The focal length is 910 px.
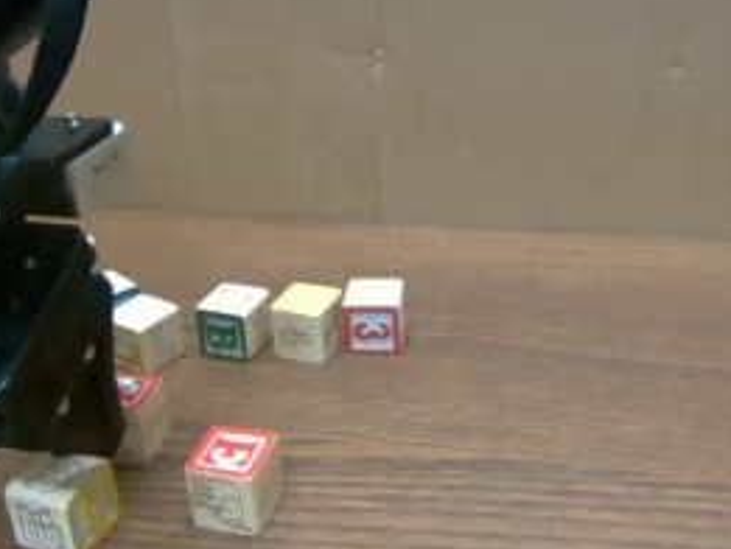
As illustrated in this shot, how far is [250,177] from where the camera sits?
26.27 inches

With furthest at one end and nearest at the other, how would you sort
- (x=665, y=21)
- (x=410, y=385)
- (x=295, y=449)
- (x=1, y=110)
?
(x=665, y=21) > (x=410, y=385) > (x=295, y=449) > (x=1, y=110)

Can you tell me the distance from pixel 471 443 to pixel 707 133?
27.8cm

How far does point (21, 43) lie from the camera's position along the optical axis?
252 millimetres

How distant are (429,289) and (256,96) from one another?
7.64 inches

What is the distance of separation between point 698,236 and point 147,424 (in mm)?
379

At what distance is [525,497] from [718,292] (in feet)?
0.720

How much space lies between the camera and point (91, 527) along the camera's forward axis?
0.371 meters

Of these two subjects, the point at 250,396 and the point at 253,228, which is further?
the point at 253,228

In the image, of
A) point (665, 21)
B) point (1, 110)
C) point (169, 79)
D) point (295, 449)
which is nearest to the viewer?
point (1, 110)

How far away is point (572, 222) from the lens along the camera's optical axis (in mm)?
617

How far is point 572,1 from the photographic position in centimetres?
55.4

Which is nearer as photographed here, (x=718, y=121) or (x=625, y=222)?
(x=718, y=121)

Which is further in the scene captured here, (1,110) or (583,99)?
(583,99)

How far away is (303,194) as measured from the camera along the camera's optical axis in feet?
2.168

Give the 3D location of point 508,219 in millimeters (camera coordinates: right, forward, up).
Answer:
(99, 628, 38)

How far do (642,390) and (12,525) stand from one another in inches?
11.58

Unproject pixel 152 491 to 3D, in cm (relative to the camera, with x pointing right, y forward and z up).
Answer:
(-9.3, 40.3, -9.5)

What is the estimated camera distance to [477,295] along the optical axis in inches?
21.66

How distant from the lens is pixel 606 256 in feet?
1.928

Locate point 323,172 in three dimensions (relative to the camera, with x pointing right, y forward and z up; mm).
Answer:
(-30, 649, 73)

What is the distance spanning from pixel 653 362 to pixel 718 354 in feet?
0.115

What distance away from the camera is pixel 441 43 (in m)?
0.586
